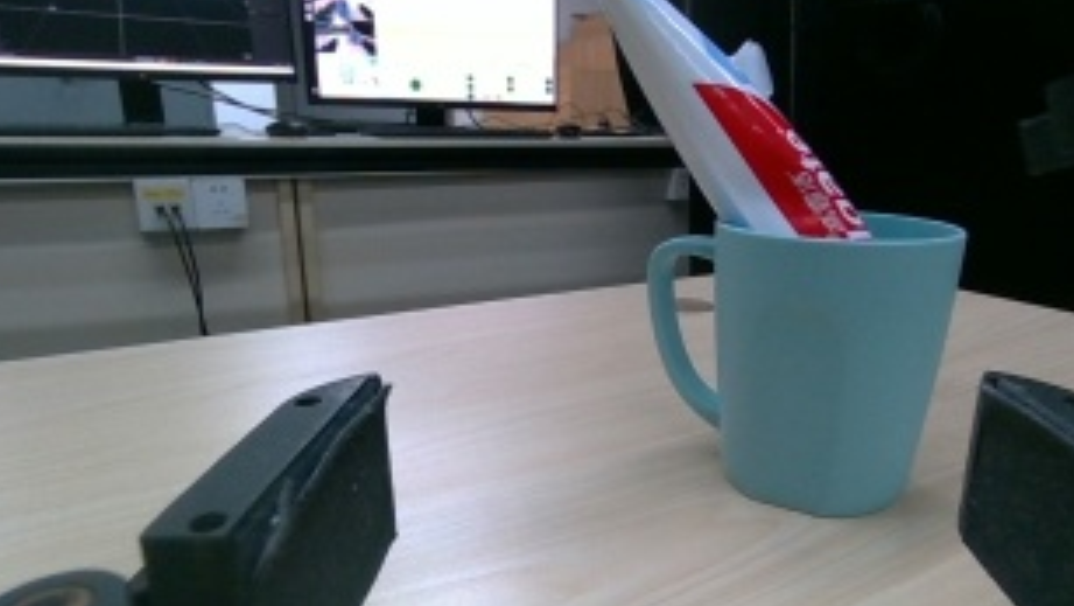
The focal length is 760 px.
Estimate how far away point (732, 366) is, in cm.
27.1
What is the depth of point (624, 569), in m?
0.242
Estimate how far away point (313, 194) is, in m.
1.418
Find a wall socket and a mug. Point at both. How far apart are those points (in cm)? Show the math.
Wall socket: pixel (208, 201), depth ≈ 129.1 cm
Mug: pixel (830, 306), depth ≈ 24.7 cm
Gap across the image ≈ 79.4 cm
Depth gap = 129.1 - 24.7 = 104.4 cm
Straight-line distance = √(gap across the image² + depth gap²) = √(79.4² + 104.4²) = 131.2 cm
